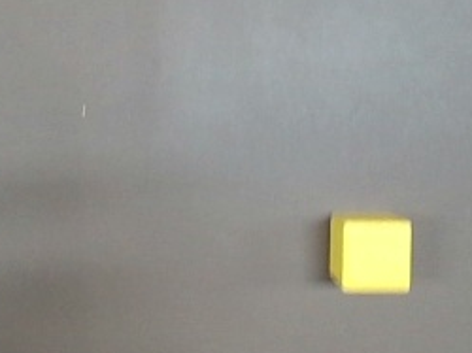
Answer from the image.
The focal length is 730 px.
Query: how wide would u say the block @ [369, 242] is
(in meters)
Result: About 0.057 m.
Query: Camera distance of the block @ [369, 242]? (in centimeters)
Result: Looks like 53.5 cm.
